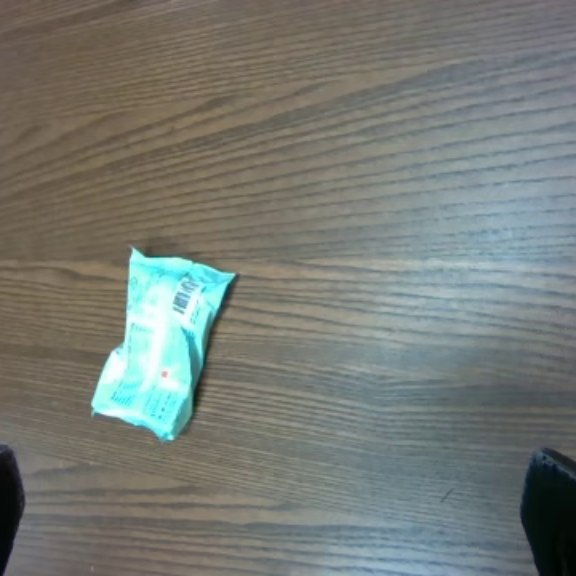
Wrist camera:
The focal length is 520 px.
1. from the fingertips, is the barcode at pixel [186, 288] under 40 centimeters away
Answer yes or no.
Yes
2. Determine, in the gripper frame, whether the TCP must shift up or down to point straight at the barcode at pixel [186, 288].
Down
